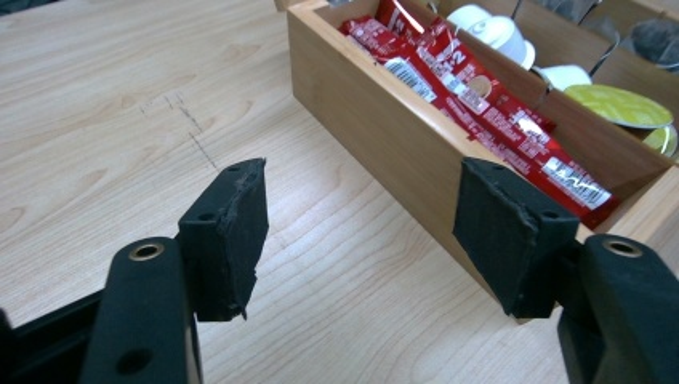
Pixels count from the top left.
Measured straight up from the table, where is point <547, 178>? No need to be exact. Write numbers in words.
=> Five centimetres
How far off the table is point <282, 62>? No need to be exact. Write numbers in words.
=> Zero centimetres
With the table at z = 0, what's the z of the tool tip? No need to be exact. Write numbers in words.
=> Ten centimetres
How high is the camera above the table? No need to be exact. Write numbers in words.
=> Twenty centimetres
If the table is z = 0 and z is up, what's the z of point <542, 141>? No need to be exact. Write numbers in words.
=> Six centimetres
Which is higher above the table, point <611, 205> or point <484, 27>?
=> Point <484, 27>
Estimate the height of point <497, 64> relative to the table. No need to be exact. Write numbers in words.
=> Seven centimetres
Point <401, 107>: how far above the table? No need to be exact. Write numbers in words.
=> Seven centimetres
